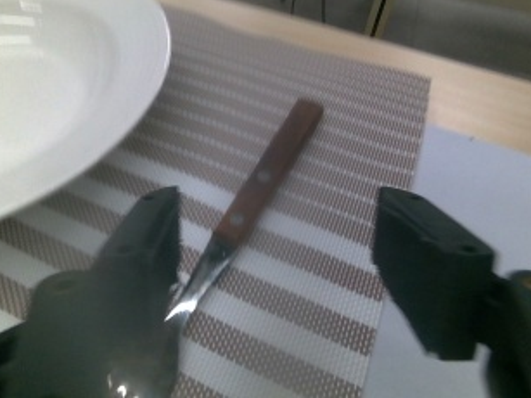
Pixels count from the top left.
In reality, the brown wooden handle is 1.3 cm wide.
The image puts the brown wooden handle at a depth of 18.1 cm.
